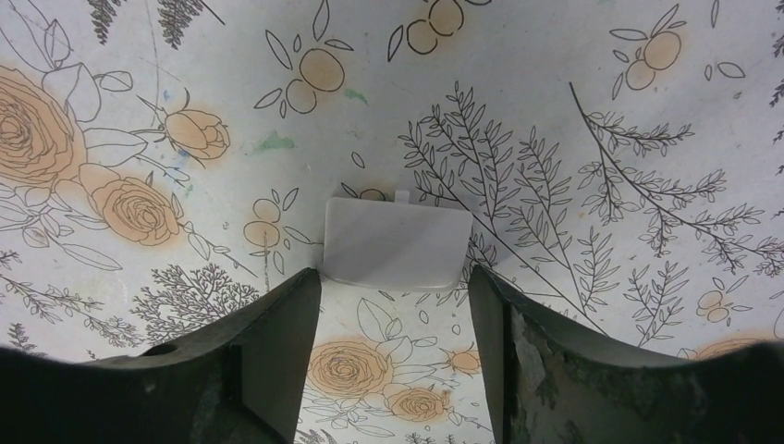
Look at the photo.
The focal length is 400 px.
Distance between end-effector fingertips and the small flat white cover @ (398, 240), in mm? Return JSON.

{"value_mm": 19}

